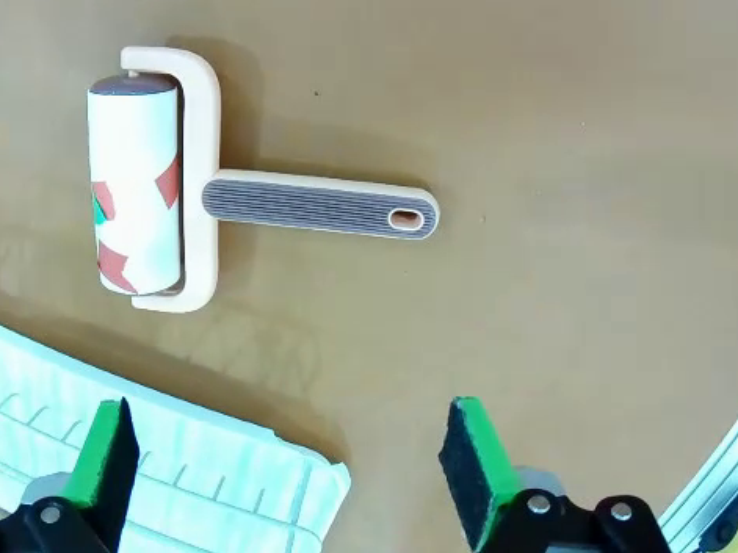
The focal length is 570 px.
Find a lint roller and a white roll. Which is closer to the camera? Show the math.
Lint roller: pixel (162, 190), depth ≈ 25.4 cm
White roll: pixel (130, 108), depth ≈ 22.9 cm
Comparison: 22.9 < 25.4
Closer to the camera: white roll
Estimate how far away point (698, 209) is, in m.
0.255
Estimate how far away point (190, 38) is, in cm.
25.7
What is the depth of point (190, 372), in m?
0.349
